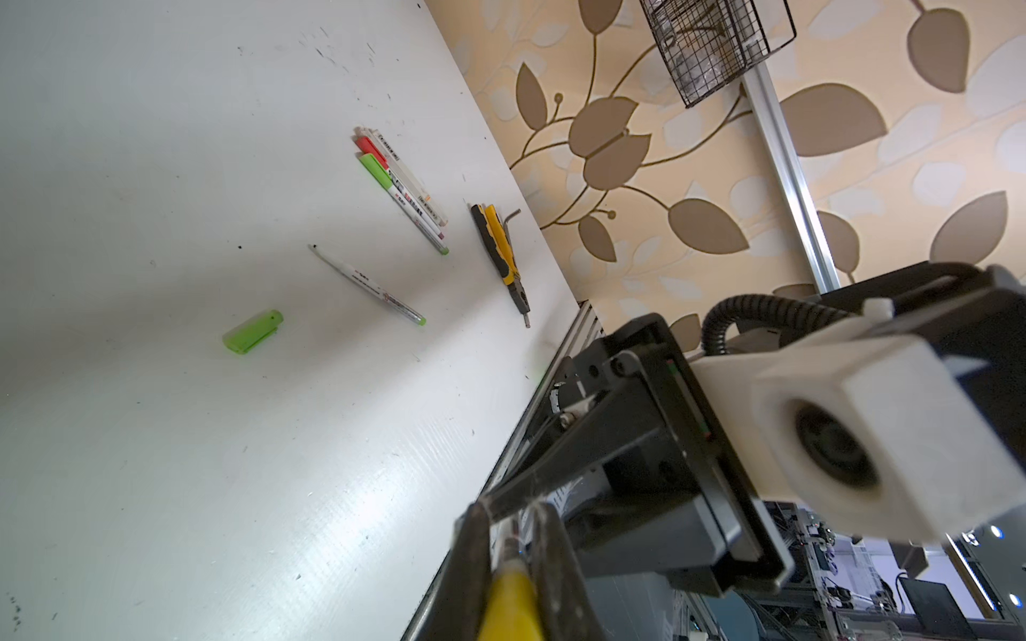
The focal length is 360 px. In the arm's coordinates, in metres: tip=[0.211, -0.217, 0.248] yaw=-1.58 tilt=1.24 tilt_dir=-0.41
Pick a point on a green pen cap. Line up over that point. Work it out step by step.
Green pen cap: pixel (258, 328)
Going straight down, the gripper lands at: (218, 558)
Offset right in the picture ≈ -0.031 m (measured in the arm's xy plane; from this camera angle, the point appears right of the landing spot)
Offset up in the picture ≈ 0.138 m
Picture right, in the arm's axes = (cos(yaw), sin(yaw)) = (cos(-1.58), sin(-1.58)) = (-0.009, -1.000)
Picture up, in the arm's axes = (-sin(yaw), cos(yaw)) = (1.000, -0.009)
Move = offset right · picture right + offset up · picture up = -0.031 · (-0.009, -1.000) + 0.138 · (1.000, -0.009) = (0.138, 0.030) m
Goal = tip + move = (0.211, -0.217) + (0.138, 0.030) = (0.349, -0.187) m
Distance to move = √(0.138² + 0.030²) = 0.141 m
Lined up before moving (within 0.02 m)? 0.141 ≥ 0.02, so no
